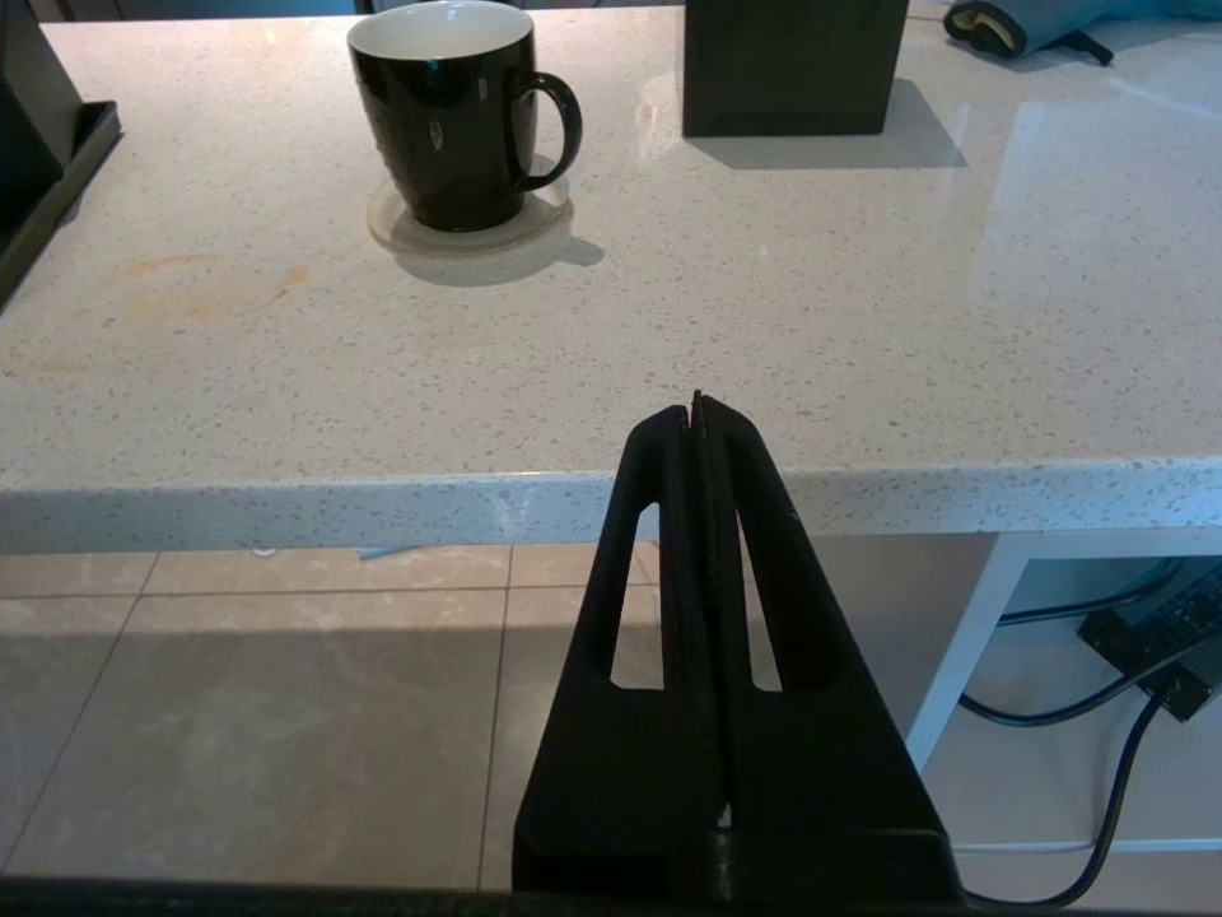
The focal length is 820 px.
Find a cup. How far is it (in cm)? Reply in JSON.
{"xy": [449, 116], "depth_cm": 37.1}
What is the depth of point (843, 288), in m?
0.364
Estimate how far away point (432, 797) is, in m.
1.063
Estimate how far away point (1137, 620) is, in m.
0.637
